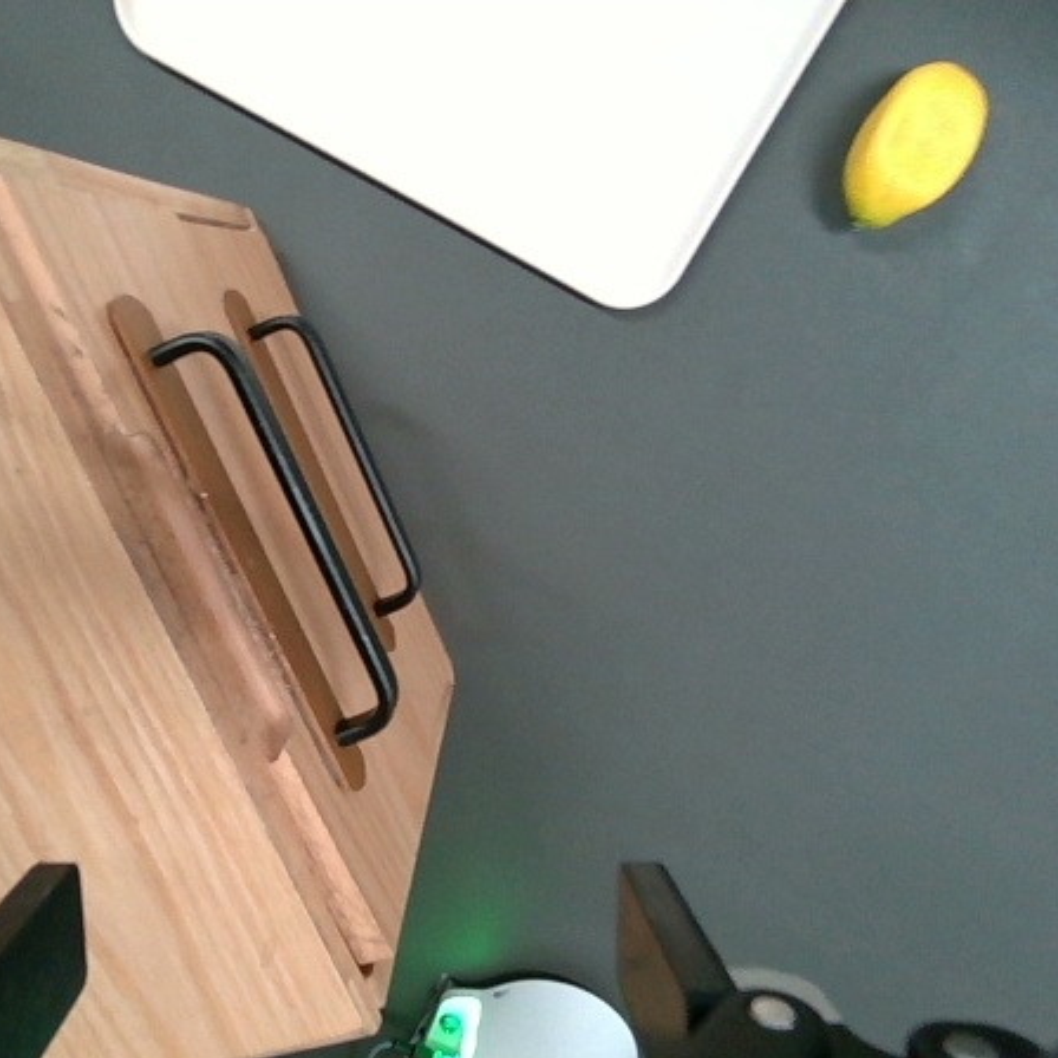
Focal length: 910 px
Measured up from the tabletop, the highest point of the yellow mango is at 0.041 m.
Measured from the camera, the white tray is 0.528 m away.
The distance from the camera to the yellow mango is 0.472 m.
